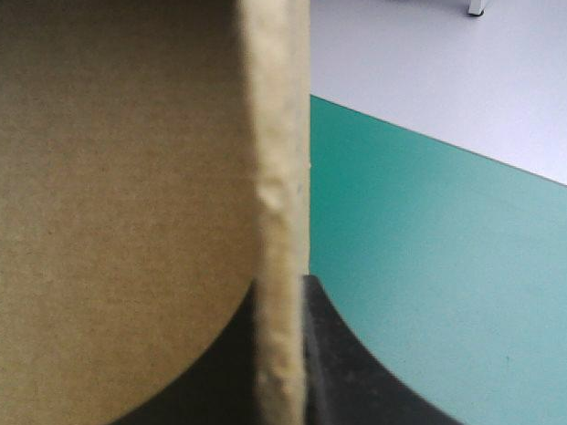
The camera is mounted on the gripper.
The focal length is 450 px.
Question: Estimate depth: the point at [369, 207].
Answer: That's 22 in.

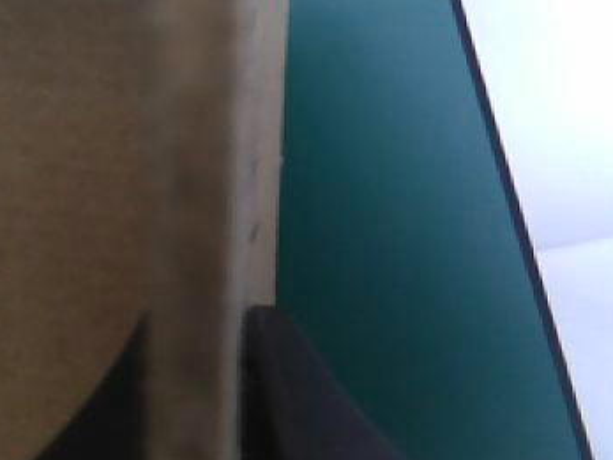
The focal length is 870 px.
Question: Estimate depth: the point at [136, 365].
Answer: That's 4 in.

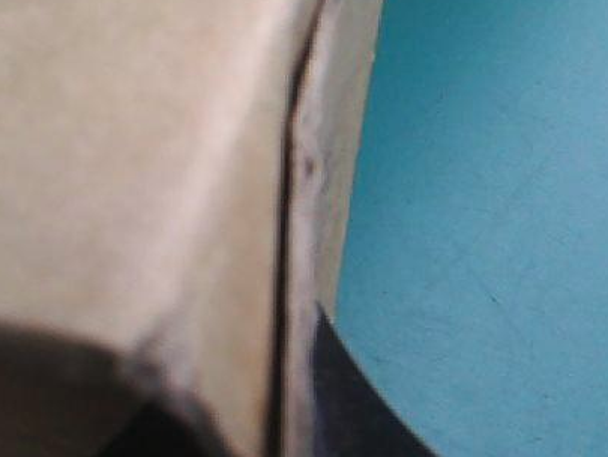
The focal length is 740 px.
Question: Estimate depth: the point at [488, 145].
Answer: That's 11 in.

